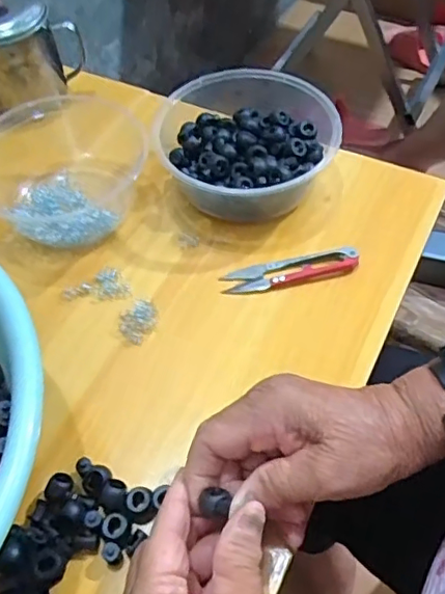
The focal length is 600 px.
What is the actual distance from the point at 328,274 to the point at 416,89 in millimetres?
1119

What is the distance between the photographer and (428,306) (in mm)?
746

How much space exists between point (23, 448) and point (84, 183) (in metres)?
0.277

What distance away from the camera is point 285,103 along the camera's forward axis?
140.4 centimetres

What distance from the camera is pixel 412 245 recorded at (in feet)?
1.526

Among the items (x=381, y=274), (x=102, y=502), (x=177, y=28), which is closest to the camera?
(x=102, y=502)

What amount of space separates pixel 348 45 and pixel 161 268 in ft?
3.997

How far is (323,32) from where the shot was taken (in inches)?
56.93

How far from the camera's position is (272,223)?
0.476m

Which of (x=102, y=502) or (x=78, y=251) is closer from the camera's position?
(x=102, y=502)

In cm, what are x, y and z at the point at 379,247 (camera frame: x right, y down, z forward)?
(12.2, -3.8, 46.2)

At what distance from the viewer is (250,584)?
0.905 feet

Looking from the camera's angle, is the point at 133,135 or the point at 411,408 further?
the point at 133,135

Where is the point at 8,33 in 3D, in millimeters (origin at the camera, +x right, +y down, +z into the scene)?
(-180, -222, 511)

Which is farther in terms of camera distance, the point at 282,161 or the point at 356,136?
the point at 356,136

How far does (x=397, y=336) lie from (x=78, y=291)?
0.428 metres

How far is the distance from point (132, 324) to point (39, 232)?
4.24 inches

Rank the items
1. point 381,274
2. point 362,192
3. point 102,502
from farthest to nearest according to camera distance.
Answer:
point 362,192 > point 381,274 > point 102,502

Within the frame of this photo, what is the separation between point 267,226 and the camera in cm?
47.4

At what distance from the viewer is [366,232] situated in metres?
0.472

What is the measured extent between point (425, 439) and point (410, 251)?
0.197 metres

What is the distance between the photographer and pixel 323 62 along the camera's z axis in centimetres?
136.3

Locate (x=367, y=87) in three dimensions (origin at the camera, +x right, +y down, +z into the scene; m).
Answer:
(0.331, -0.475, 1.355)
